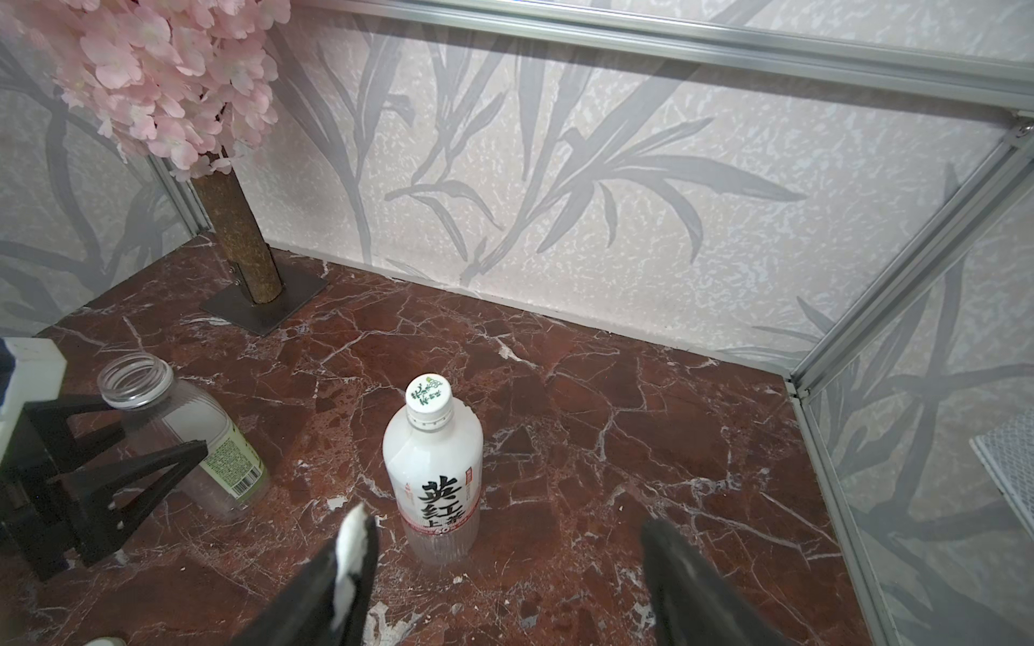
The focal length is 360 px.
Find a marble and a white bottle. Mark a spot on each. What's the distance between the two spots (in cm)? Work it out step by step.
Marble: pixel (630, 432), depth ≈ 49.6 cm
White bottle: pixel (432, 436), depth ≈ 24.7 cm
Gap in the image plane ≈ 23.0 cm
Depth gap = 49.6 - 24.7 = 24.9 cm
Total distance = √(gap in the image plane² + depth gap²) = √(23.0² + 24.9²) = 33.9 cm
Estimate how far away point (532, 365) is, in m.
0.56
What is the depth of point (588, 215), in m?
0.56
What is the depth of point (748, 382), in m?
0.57
